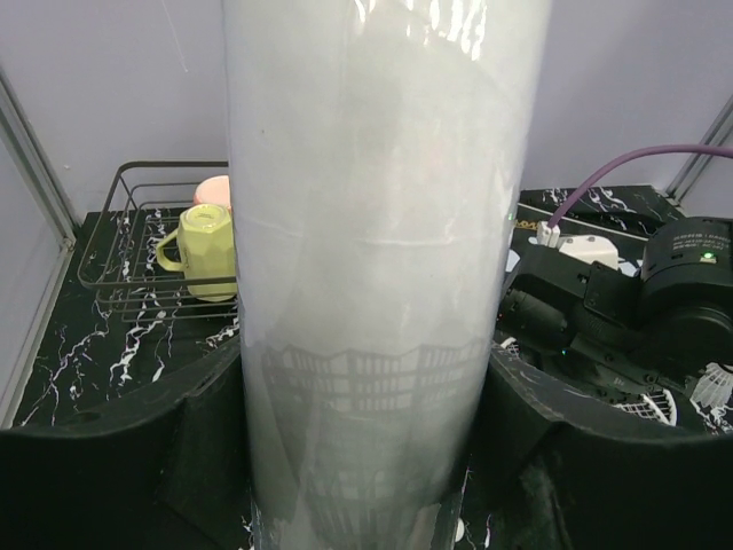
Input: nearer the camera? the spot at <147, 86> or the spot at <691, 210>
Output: I'd say the spot at <147, 86>.
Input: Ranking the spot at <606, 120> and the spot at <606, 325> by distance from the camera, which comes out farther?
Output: The farther one is the spot at <606, 120>.
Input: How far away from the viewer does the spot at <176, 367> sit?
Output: That's 4.2 in.
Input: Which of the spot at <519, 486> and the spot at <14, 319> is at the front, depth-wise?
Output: The spot at <519, 486> is the nearer one.
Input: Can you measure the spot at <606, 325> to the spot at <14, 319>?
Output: About 26.6 in apart.
